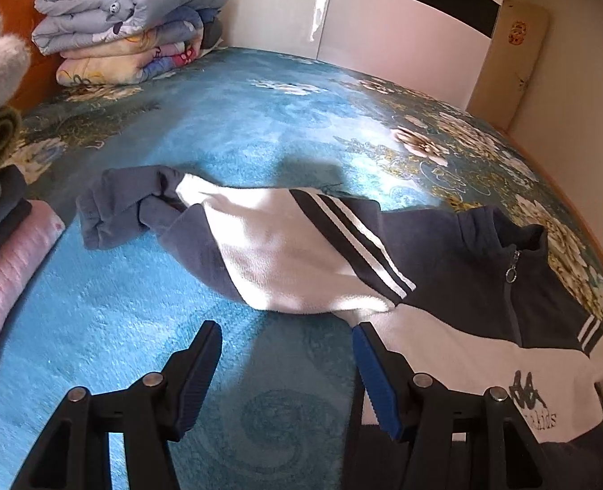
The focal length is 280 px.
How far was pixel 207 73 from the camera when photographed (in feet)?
2.426

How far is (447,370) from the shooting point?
0.621ft

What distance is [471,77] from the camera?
1307 mm

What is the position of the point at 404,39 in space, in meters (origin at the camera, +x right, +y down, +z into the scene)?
(0.640, -1.233, 1.218)

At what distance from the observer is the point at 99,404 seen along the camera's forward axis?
5.6 cm

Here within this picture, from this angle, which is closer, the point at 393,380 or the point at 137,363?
the point at 393,380

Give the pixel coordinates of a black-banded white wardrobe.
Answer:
(391, 14)

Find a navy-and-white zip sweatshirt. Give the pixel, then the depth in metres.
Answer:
[449, 278], 0.274 metres

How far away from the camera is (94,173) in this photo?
31.5cm

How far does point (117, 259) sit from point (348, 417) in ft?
0.840

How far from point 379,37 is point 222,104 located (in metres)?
1.318

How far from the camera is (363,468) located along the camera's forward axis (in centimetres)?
14.6

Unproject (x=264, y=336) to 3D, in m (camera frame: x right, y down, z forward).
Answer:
(-0.029, 0.074, 0.212)

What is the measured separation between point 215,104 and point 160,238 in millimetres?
439

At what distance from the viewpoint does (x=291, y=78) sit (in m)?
0.798

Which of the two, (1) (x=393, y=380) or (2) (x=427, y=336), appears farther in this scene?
(2) (x=427, y=336)

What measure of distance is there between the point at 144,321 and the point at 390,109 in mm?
829

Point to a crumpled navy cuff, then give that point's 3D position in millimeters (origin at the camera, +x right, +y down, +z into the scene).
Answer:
[119,207], at (-168, -36, 212)

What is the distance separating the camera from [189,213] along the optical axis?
0.779 ft

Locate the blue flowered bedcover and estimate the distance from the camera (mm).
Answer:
(235,126), 467 mm
